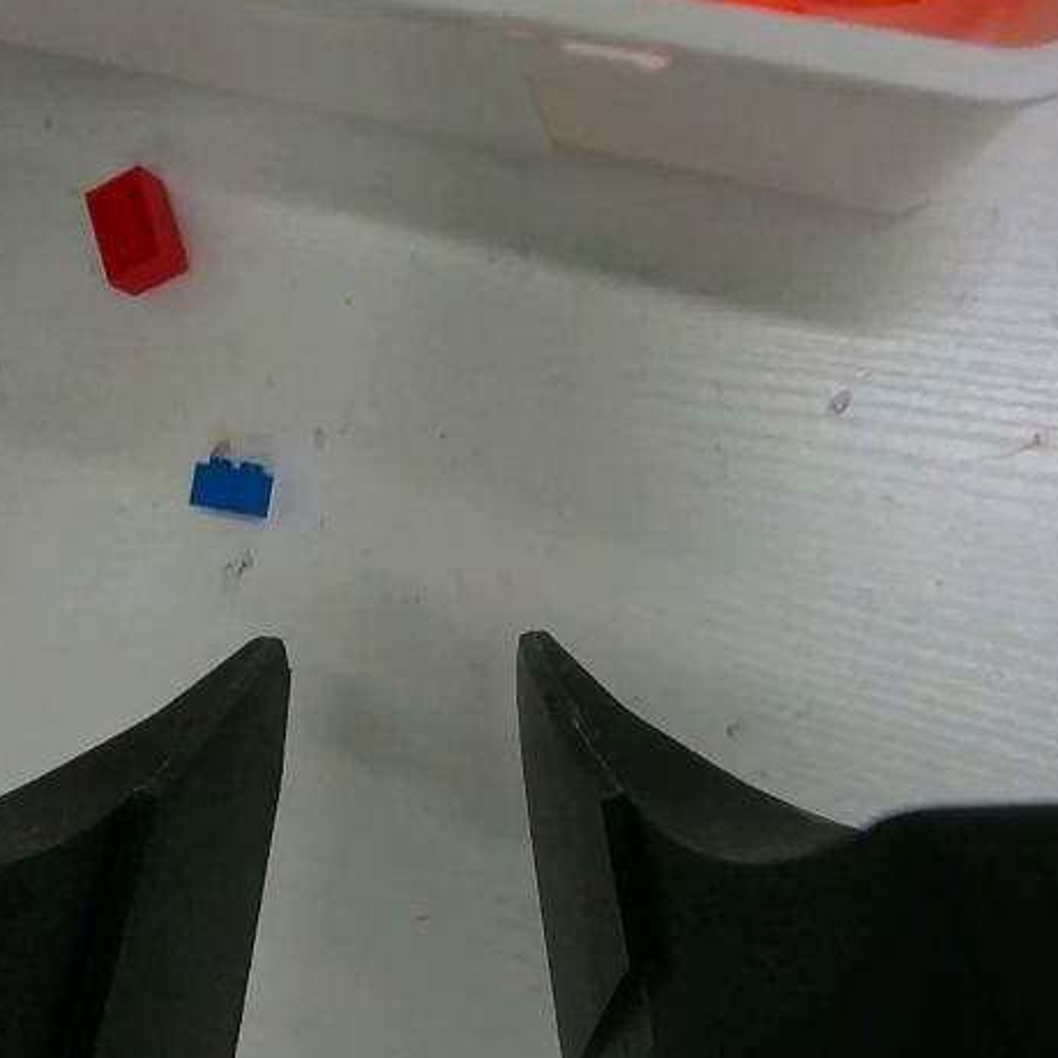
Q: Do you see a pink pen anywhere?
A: No
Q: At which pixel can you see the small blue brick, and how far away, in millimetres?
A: x=229, y=487, 200 mm
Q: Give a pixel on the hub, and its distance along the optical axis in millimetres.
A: Not in view
